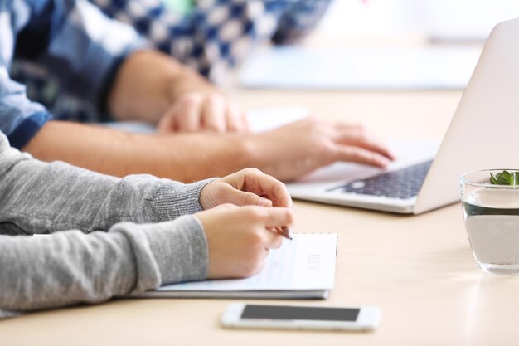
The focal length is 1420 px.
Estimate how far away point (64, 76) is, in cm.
230.5
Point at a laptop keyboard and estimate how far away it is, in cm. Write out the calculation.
Position in the image: (390, 182)
Edge pixels: (328, 190), (424, 177)
Size in the image = √((424 - 328)² + (190 - 177)²) = 97 px
True size ≈ 11.5 cm
Depth = focal length × true size / size in the image = 1420 × 11.5 / 97 = 168.4 cm
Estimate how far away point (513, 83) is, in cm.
143.6
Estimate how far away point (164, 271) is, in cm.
129.9
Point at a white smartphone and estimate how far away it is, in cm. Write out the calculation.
Position in the image: (300, 317)
Edge pixels: (222, 315), (380, 317)
Size in the image = √((380 - 222)² + (317 - 315)²) = 158 px
True size ≈ 13.7 cm
Depth = focal length × true size / size in the image = 1420 × 13.7 / 158 = 123.1 cm
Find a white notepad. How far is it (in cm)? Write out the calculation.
Position in the image: (276, 275)
Edge pixels: (140, 296), (334, 260)
Size in the image = √((334 - 140)² + (296 - 260)²) = 197 px
True size ≈ 18.3 cm
Depth = focal length × true size / size in the image = 1420 × 18.3 / 197 = 131.9 cm
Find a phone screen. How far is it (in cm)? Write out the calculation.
Position in the image: (299, 313)
Edge pixels: (243, 311), (358, 314)
Size in the image = √((358 - 243)² + (314 - 311)²) = 115 px
True size ≈ 10.1 cm
Depth = focal length × true size / size in the image = 1420 × 10.1 / 115 = 124.7 cm
